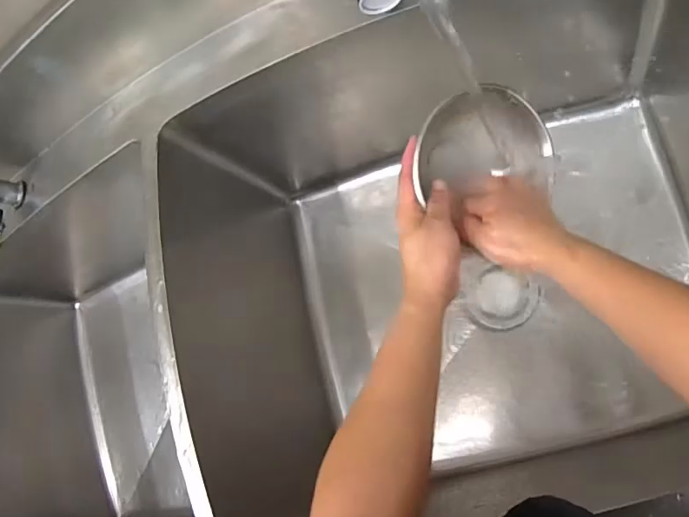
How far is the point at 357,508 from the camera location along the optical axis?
32.0 centimetres

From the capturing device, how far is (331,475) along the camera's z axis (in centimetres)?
34.3

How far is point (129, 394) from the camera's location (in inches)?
41.08

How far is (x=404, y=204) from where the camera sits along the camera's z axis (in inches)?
17.93

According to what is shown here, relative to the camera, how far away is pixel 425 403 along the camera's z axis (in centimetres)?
38.0

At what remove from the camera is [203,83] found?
602 millimetres

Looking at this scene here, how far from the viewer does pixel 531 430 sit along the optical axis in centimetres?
73.1

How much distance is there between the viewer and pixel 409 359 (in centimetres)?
38.5

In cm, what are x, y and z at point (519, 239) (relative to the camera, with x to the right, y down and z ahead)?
(13.8, -1.6, 41.0)

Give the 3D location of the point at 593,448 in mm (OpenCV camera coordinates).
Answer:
(365, 287, 704)

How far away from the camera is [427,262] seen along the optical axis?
42.4 centimetres
